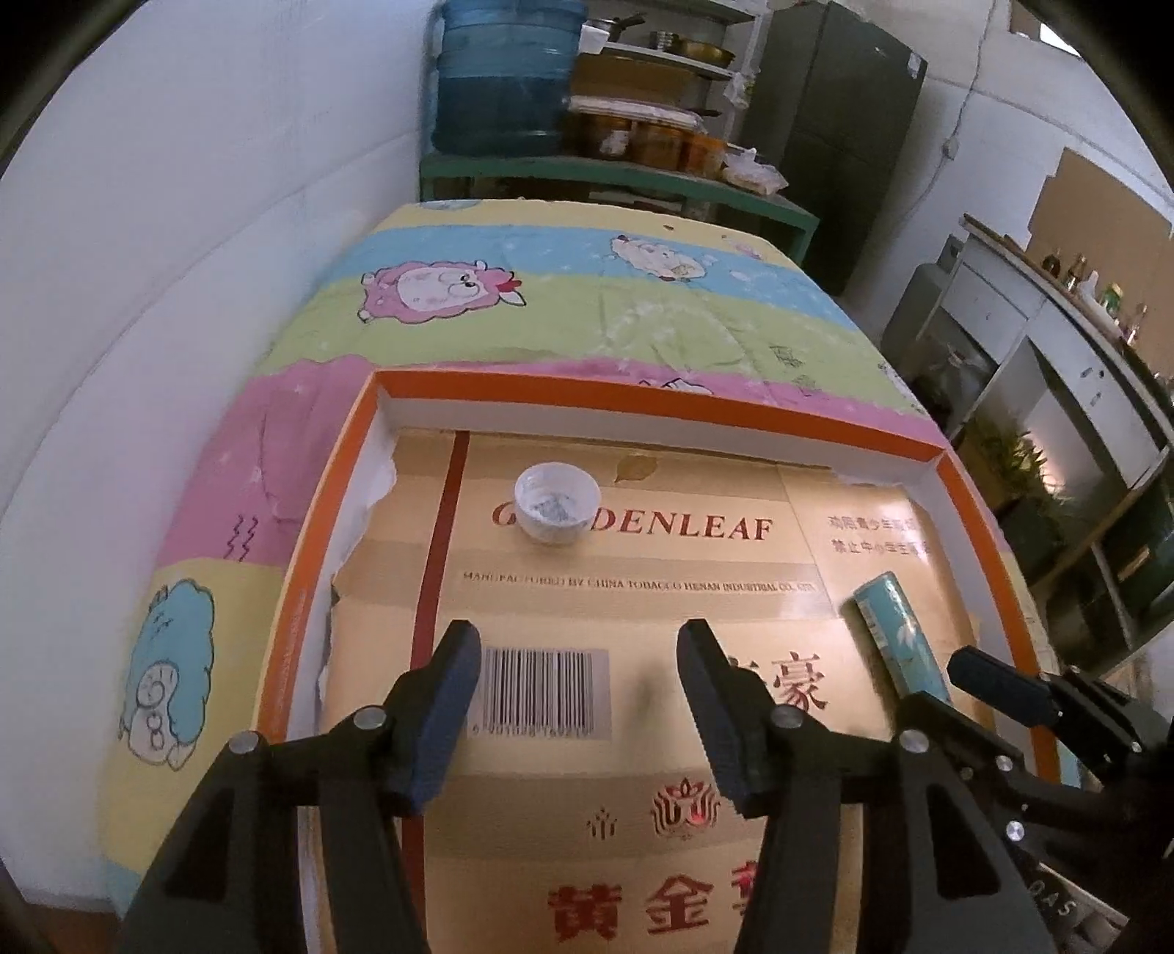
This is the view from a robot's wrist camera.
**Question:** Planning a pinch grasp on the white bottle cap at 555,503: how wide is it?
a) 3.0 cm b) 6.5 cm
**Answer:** a)

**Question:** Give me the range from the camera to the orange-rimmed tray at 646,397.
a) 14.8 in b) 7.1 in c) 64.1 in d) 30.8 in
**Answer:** b)

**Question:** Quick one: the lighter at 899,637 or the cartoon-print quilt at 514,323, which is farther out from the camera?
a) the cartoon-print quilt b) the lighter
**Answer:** a)

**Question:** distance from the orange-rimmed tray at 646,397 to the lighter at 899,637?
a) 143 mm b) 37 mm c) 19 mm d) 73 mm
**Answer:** a)

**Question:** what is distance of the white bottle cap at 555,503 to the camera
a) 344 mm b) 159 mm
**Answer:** b)

